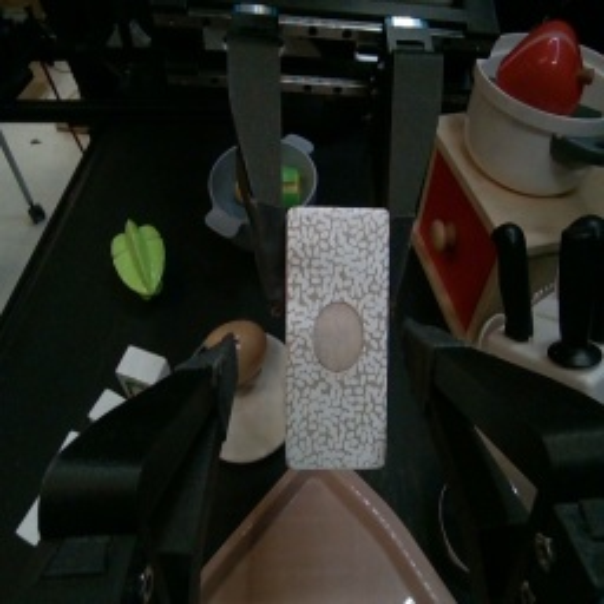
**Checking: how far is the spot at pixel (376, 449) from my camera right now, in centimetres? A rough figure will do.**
Along the camera's viewing axis, the spot at pixel (376, 449) is 14 cm out.

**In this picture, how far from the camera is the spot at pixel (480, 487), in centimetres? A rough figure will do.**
The distance between the camera and the spot at pixel (480, 487) comes out to 11 cm.

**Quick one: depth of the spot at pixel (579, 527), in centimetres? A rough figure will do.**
The camera sees the spot at pixel (579, 527) at a depth of 7 cm.

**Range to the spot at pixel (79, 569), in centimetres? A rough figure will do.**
From where the picture was taken, the spot at pixel (79, 569) is about 7 cm away.

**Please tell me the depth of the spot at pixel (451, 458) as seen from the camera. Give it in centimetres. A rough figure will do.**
From where the picture was taken, the spot at pixel (451, 458) is about 11 cm away.

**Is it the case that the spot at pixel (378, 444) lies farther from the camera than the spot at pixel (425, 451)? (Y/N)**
N

